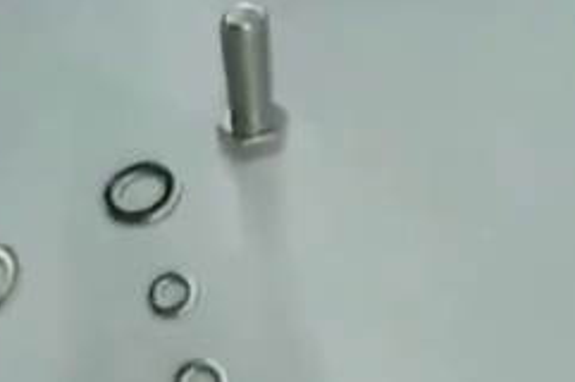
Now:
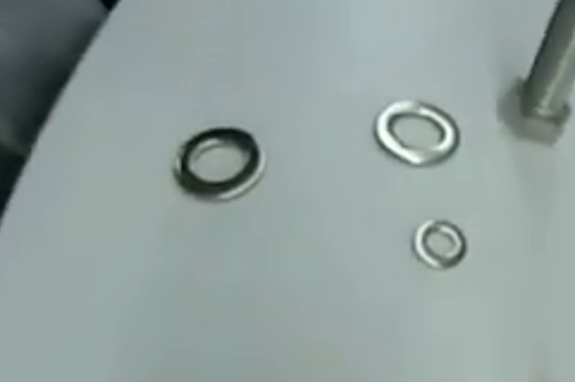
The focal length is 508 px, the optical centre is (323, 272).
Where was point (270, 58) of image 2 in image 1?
[15, 164]
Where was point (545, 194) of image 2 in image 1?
[270, 208]
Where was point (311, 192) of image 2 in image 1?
[59, 282]
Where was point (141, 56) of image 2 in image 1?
out of view
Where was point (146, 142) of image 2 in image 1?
out of view
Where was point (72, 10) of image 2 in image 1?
out of view
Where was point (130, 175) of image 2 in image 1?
out of view
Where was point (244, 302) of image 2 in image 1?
out of view
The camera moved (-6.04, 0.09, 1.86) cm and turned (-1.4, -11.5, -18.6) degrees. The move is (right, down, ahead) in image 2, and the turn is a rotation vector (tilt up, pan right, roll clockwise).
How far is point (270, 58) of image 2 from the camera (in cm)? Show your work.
Same point in image 1: (15, 164)
Lens distortion: too large to triangulate
Depth by eye: about 22.9 cm
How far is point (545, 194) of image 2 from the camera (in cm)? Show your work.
Same point in image 1: (270, 208)
Lens distortion: too large to triangulate
Depth by eye: about 19.2 cm
